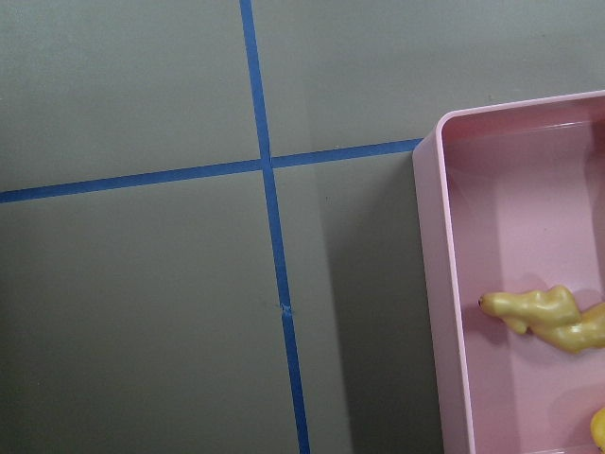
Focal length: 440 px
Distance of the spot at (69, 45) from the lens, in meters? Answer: approx. 0.392 m
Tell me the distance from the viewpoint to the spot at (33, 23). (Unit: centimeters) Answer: approx. 39.1 cm
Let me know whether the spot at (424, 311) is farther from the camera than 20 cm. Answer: yep
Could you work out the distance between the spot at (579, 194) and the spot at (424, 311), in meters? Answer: approx. 0.176 m
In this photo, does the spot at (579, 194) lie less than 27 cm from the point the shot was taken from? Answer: nope
